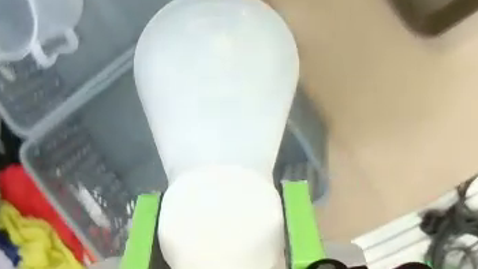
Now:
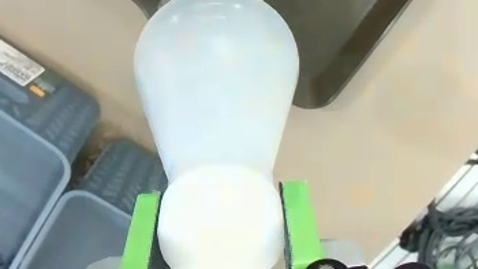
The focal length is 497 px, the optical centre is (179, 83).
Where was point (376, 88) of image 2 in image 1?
[472, 44]
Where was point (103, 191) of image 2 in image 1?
hidden
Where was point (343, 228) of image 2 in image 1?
[395, 167]
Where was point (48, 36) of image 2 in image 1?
out of view
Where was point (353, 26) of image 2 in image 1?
out of view
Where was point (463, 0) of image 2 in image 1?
out of view
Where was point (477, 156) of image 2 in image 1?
out of view
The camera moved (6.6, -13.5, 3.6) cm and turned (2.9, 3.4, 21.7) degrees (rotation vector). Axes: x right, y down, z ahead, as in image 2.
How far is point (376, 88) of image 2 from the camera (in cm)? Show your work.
Same point in image 1: (472, 44)
Lens distortion: too large to triangulate
Depth by eye ≈ 47.0 cm
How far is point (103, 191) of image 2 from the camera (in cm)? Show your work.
Same point in image 1: hidden, so can't triangulate
Depth by eye ≈ 42.6 cm
